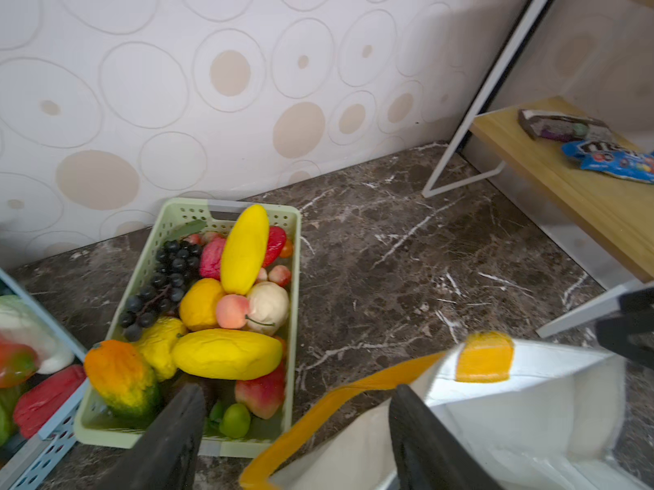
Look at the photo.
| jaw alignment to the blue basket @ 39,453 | left 24 cm / down 19 cm |
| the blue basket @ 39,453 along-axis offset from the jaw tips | 9 cm |
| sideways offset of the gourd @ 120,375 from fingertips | left 17 cm |
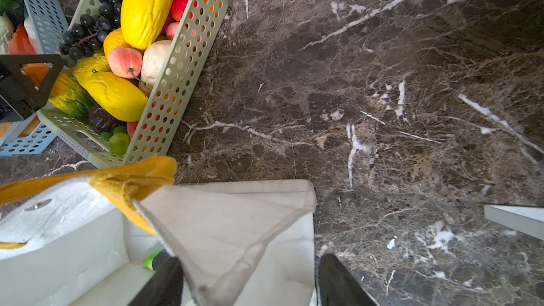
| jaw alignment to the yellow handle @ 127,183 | left 7 cm / up 1 cm |
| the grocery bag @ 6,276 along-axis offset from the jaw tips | 8 cm |
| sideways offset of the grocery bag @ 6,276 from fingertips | left 23 cm |
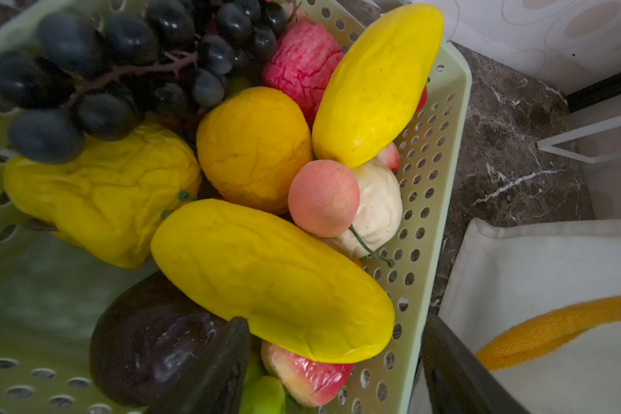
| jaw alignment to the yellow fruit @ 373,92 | right 2 cm / up 7 cm |
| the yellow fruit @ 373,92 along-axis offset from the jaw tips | 8 cm |
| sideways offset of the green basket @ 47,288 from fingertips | left 15 cm |
